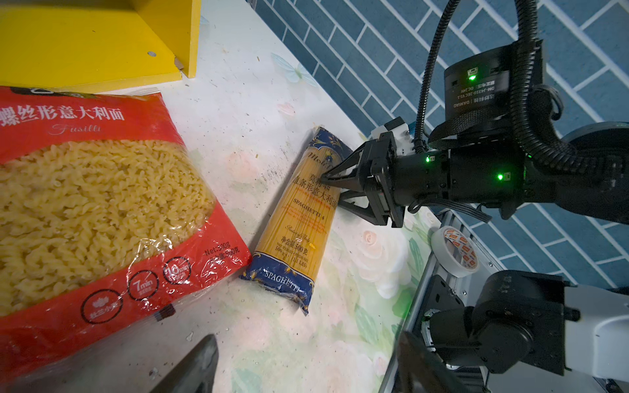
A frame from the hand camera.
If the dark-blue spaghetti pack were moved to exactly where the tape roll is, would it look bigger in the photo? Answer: no
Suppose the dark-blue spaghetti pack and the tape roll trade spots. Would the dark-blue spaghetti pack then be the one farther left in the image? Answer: no
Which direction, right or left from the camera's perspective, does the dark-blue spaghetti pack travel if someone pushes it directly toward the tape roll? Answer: right
